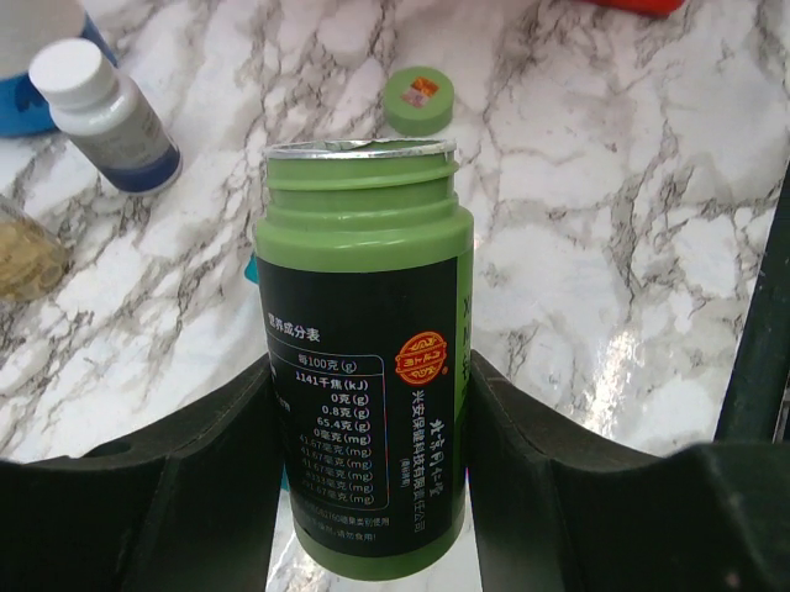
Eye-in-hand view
If the image is rotated 180 degrees, which side of the small white bottle at [100, 107] does the green lid end up on: left or right? Left
If the lens is focused on the green bottle at [363, 249], should I tell the photographer to turn the focus nearer or farther to sharpen the green lid? Farther
Which side of the green lid needs a block so the small white bottle at [100, 107] can't slide sideways into it, left or right, from the camera's view? Left
